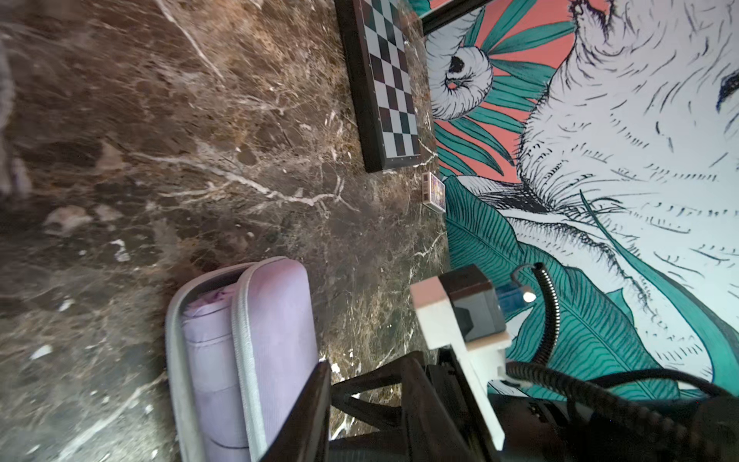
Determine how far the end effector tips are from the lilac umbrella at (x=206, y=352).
4.2 in from the fingertips.

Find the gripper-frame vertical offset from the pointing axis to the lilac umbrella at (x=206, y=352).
It's 1.6 in down in the gripper's frame.

